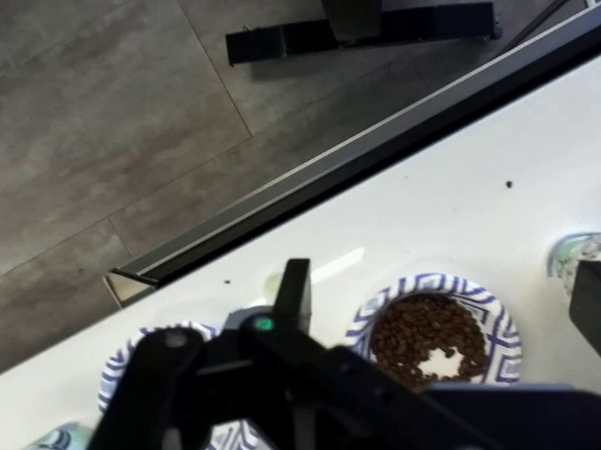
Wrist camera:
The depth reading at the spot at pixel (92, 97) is 54 in.
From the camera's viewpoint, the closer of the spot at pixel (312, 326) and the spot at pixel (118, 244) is the spot at pixel (312, 326).
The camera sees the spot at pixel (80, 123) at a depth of 55 in.
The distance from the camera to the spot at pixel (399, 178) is 17 in.
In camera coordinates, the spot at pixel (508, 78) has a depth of 18 in.
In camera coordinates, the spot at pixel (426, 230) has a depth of 17 in.
